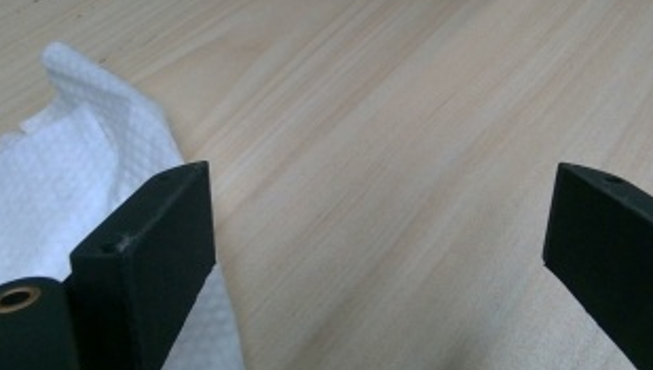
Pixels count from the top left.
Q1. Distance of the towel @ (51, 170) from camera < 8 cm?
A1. Nope.

